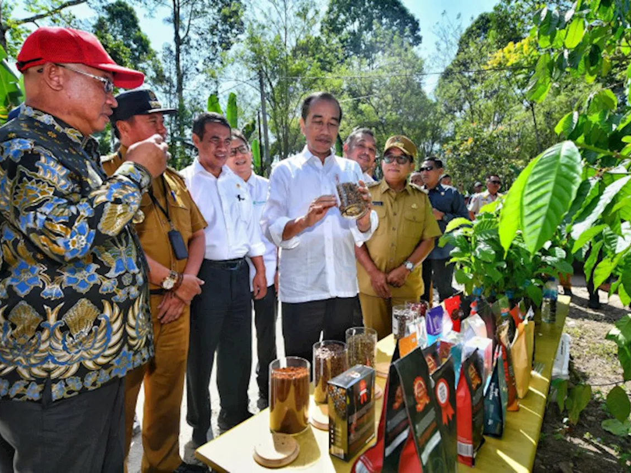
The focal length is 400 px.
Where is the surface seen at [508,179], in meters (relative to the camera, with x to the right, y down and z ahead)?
(8.20, -2.41, 16.82)

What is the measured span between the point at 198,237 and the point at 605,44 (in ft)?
6.67

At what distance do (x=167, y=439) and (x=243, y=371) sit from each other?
638 millimetres

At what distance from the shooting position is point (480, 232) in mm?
2106

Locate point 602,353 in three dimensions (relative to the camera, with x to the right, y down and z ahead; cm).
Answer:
(270, 110, 371)

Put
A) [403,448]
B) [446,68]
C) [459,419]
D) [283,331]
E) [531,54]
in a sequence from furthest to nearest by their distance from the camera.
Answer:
[446,68], [283,331], [531,54], [459,419], [403,448]

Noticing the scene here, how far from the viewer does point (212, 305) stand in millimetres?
2361

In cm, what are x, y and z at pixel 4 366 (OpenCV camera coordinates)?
(-91, 38, 117)

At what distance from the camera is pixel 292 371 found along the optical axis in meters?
1.23

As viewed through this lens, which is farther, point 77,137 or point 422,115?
point 422,115

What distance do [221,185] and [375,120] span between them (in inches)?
958

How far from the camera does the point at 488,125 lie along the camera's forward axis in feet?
66.9

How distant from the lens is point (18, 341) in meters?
1.16

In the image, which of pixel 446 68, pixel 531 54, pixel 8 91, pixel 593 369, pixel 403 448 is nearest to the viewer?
pixel 403 448

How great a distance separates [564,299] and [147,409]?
9.60 ft

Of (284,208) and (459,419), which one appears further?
(284,208)

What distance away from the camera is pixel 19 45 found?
10846 mm

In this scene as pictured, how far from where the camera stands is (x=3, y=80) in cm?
468

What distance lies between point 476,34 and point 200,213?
29.8 metres

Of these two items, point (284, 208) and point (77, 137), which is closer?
point (77, 137)

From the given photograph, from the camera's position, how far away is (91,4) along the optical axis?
16796 millimetres

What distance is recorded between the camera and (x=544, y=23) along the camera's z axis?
50.9 inches

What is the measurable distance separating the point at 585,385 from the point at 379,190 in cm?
192
